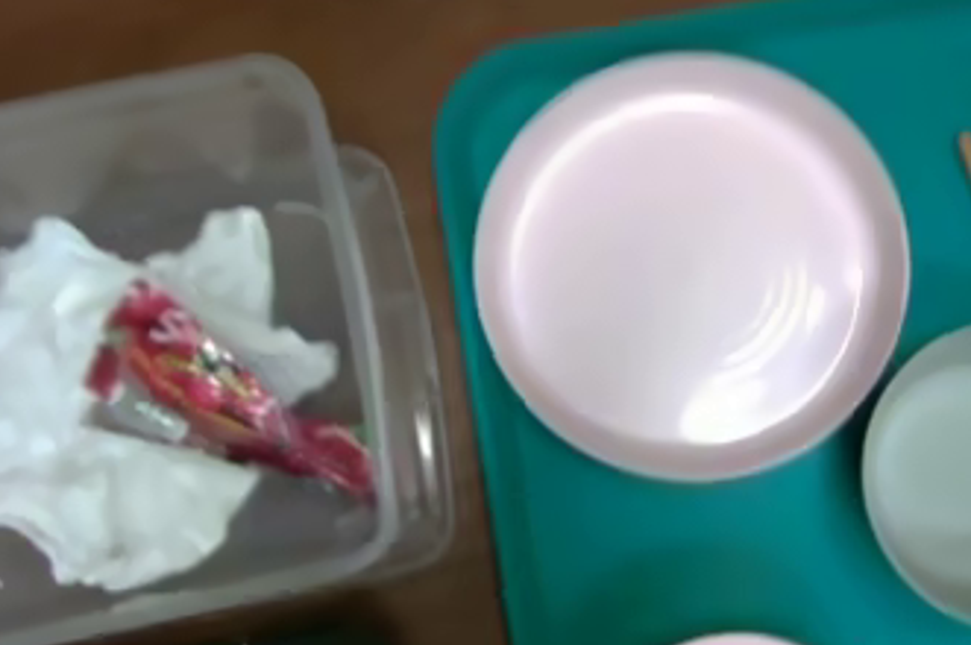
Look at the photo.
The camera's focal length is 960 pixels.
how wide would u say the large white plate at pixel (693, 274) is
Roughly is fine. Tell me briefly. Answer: The real-world width of the large white plate at pixel (693, 274) is close to 19 cm.
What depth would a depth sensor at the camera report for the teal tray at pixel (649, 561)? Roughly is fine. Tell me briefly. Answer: The range from the camera to the teal tray at pixel (649, 561) is 41 cm.
